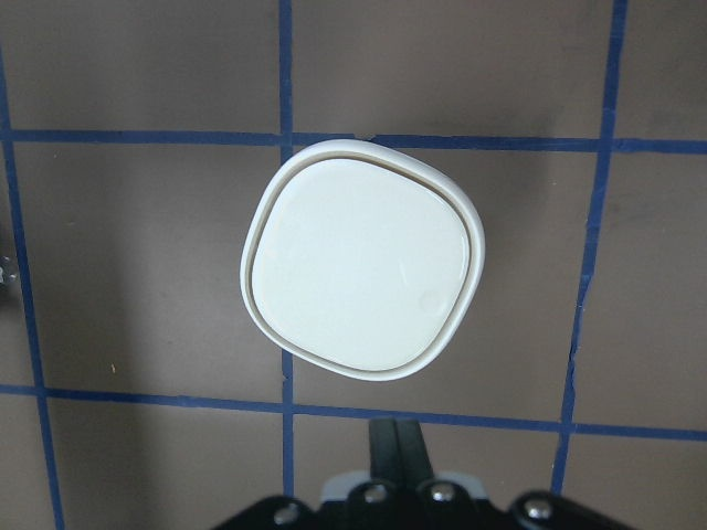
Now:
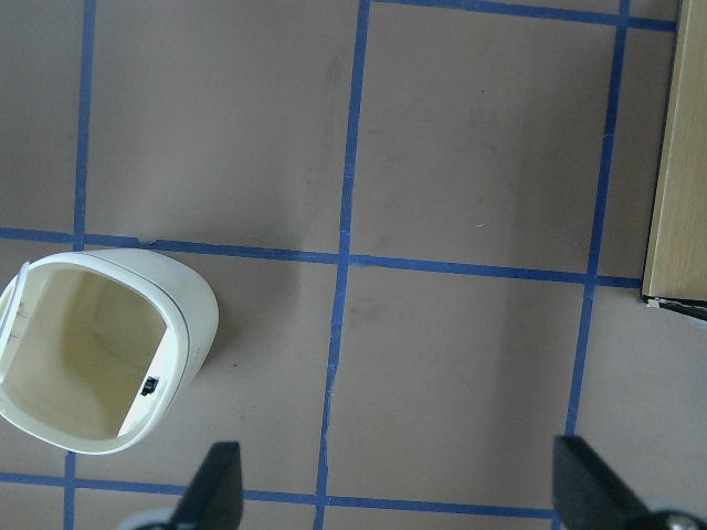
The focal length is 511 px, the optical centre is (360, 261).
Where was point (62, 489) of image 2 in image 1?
[280, 415]
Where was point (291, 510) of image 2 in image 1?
[529, 438]
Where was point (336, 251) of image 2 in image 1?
[596, 135]
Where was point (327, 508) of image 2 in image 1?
[572, 436]
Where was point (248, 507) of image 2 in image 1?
[481, 434]
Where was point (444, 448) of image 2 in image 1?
out of view
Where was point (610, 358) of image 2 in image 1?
out of view
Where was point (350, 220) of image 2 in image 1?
[617, 93]
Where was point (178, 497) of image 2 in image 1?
[403, 424]
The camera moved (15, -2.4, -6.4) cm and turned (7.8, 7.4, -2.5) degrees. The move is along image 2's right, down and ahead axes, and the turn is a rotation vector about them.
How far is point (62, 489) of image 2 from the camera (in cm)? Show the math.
Match in image 1: (280, 415)
Lens distortion: small
Corrected for the turn = (280, 415) rotated by (-7.8, -7.4, 2.5) degrees = (195, 495)
Parallax in x = 195 − 62 = 133 px
Pixels from centre = 195 − 360 = -165 px
Depth = (focal length × move right − pixels from centre × move ahead) ÷ parallax = (511 × 15 − (-165) × (-6.4)) ÷ 133 = (7665 − 1056) ÷ 133 = 6609 ÷ 133 = 49.7 cm
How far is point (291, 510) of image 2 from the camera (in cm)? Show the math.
Match in image 1: (529, 438)
Lens distortion: small
Corrected for the turn = (529, 438) rotated by (-7.8, -7.4, 2.5) degrees = (457, 519)
Parallax in x = 457 − 291 = 166 px
Pixels from centre = 457 − 360 = 97 px
Depth = (focal length × move right − pixels from centre × move ahead) ÷ parallax = (511 × 15 − 97 × (-6.4)) ÷ 166 = (7665 − (-620.8)) ÷ 166 = 8285.8 ÷ 166 = 49.9 cm
